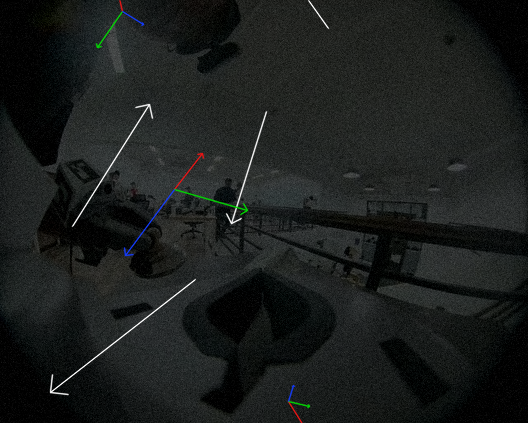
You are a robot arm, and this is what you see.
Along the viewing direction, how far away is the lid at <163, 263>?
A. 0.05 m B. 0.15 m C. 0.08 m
B
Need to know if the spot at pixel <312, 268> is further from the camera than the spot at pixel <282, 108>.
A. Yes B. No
B
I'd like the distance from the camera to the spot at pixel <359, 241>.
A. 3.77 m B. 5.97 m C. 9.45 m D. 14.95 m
B
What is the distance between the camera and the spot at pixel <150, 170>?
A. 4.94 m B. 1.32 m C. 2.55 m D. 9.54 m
A
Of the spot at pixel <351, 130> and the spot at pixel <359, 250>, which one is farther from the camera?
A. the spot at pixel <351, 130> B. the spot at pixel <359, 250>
B
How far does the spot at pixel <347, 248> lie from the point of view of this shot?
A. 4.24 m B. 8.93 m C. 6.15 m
C
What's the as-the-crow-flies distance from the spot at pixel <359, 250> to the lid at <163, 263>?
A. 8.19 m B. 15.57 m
A
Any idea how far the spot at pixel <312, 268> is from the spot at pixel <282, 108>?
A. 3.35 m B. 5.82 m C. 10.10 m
A
